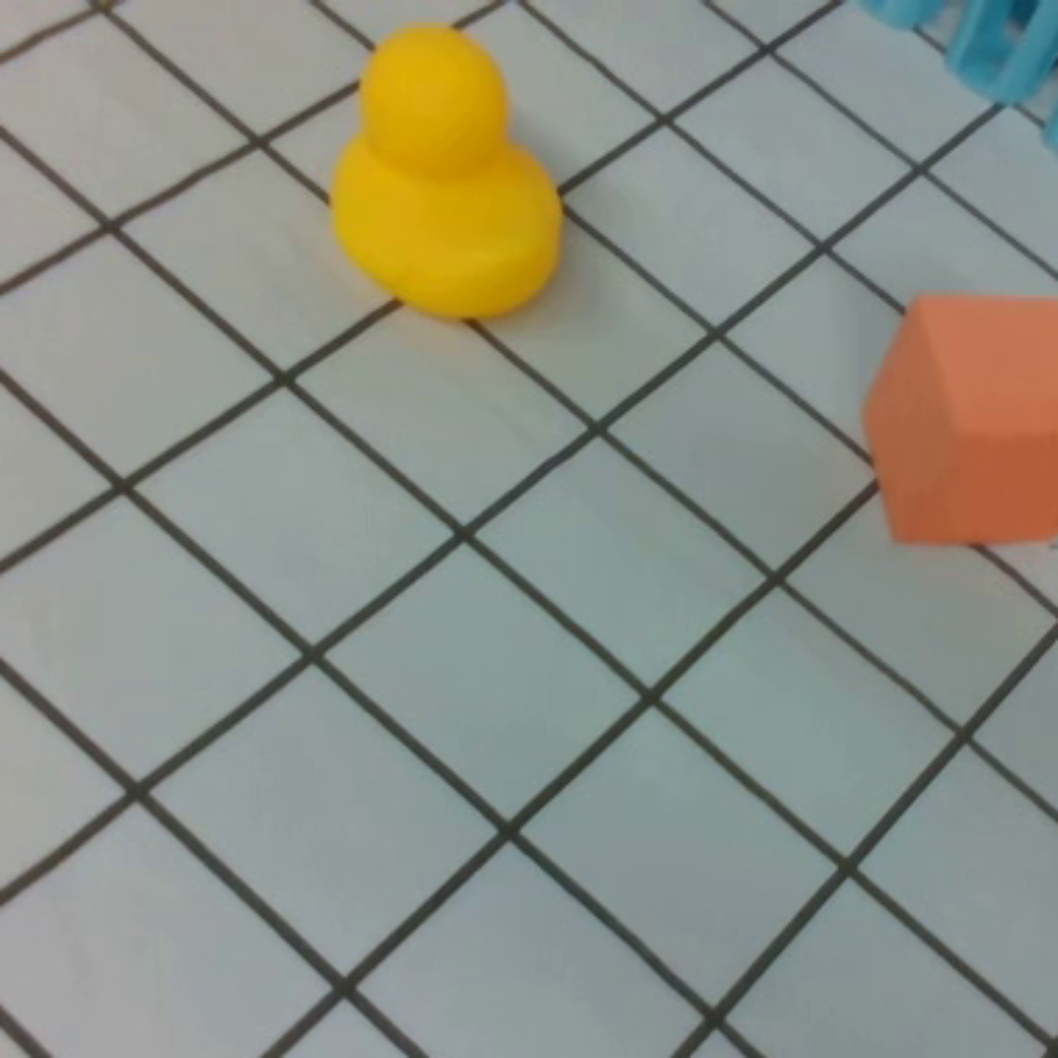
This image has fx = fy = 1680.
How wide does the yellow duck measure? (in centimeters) 4.0
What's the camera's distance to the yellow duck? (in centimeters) 33.7
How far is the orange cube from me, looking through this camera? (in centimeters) 32.3
